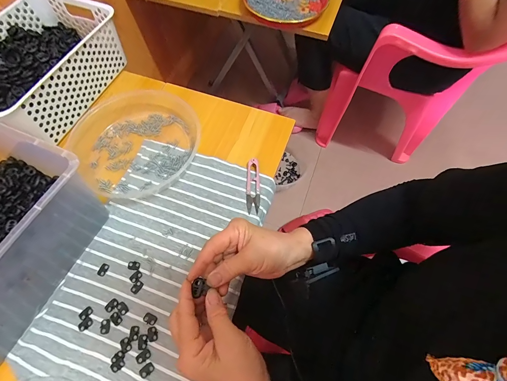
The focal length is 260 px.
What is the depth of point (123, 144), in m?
0.470
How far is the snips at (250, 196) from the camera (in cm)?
45.9
